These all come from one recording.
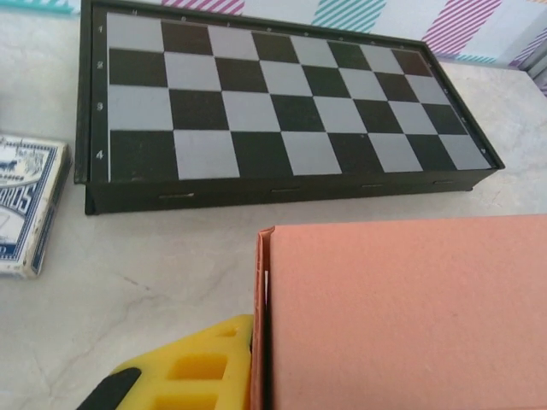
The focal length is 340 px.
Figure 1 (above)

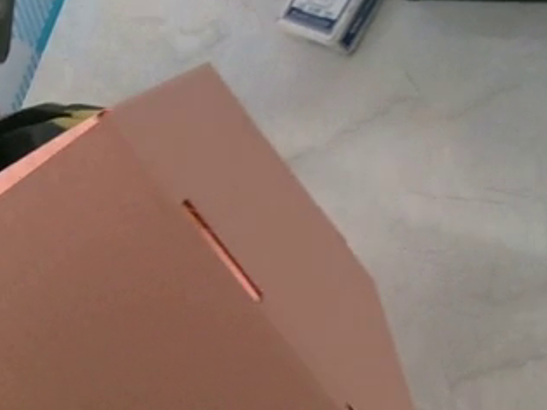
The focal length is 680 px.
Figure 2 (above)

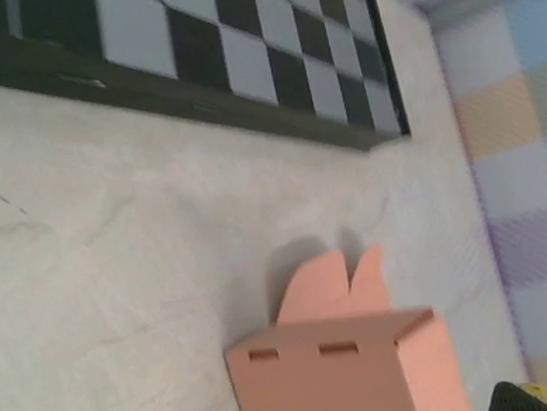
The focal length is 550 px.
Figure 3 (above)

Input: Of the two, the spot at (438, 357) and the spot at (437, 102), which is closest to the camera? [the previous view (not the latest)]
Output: the spot at (438, 357)
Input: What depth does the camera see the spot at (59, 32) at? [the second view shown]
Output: 0.772 m
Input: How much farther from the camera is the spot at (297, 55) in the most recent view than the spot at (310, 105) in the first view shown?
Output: 0.074 m
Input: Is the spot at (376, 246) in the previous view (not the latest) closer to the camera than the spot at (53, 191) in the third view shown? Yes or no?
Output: no
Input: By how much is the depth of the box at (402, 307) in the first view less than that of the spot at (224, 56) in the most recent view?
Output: 0.235 m
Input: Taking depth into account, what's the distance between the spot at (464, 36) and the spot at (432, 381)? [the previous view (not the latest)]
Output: 0.194 m
